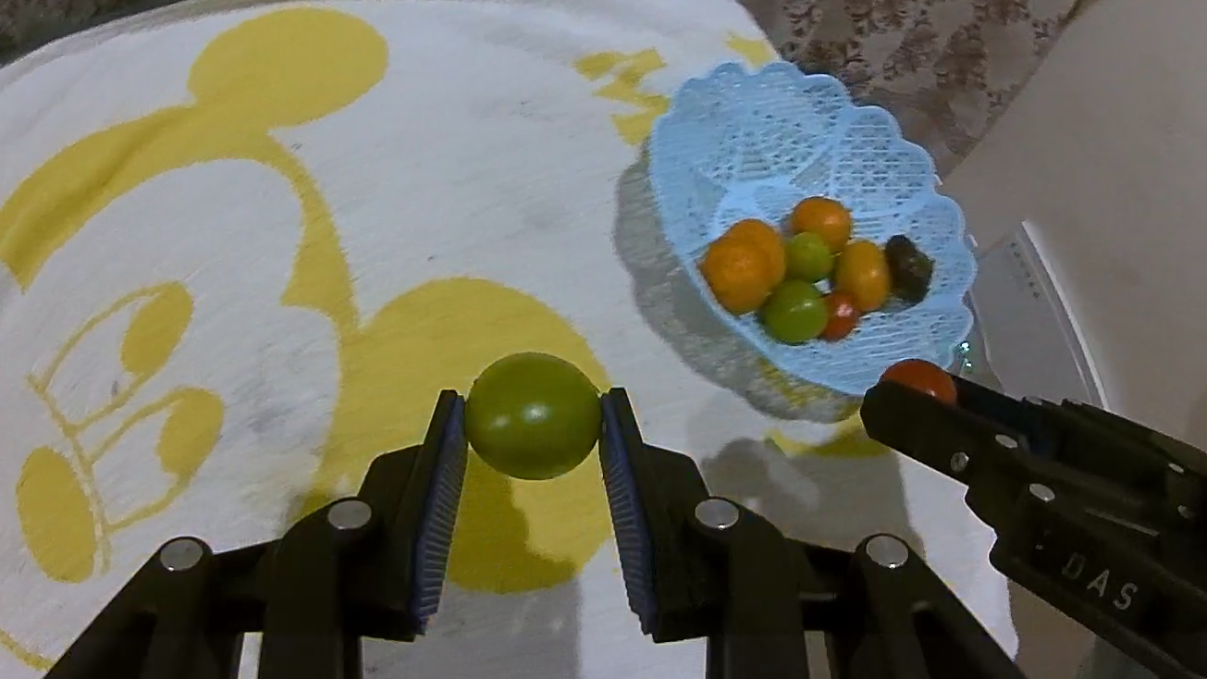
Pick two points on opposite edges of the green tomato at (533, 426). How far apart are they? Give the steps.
Actual span ≈ 2.8 cm
Opposite edges: (533, 352), (533, 479)
Span in the image = 479 - 352 = 127 px
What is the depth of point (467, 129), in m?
0.343
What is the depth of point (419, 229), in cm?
30.6
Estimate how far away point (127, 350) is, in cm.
24.9
